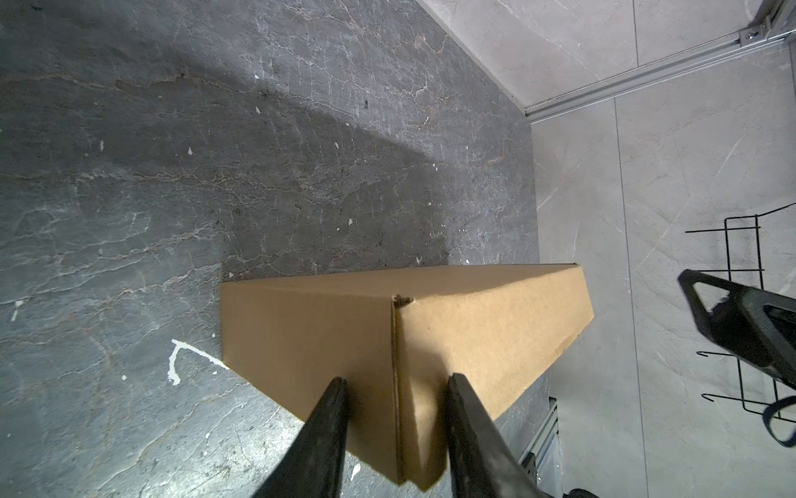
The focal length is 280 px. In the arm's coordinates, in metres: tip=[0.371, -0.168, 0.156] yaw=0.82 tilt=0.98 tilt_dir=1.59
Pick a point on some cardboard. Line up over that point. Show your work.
Cardboard: at (391, 329)
Where the gripper would land: (397, 396)
Gap right in the picture ≈ -0.017 m
Gap up in the picture ≈ 0.024 m
Picture right, in the arm's axes = (cos(yaw), sin(yaw)) = (cos(0.82), sin(0.82)) = (0.682, 0.731)
Picture up, in the arm's axes = (-sin(yaw), cos(yaw)) = (-0.731, 0.682)
Move = gap right × picture right + gap up × picture up = -0.017 × (0.682, 0.731) + 0.024 × (-0.731, 0.682) = (-0.029, 0.004) m
Target = tip + move = (0.371, -0.168) + (-0.029, 0.004) = (0.342, -0.164) m
Distance to move = √((-0.029)² + 0.004²) = 0.029 m
Lined up to begin with (within 0.02 m)? 0.029 ≥ 0.02, so no
